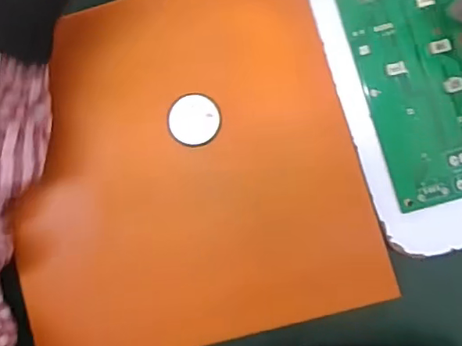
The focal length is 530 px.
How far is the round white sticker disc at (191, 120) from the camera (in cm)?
29.6
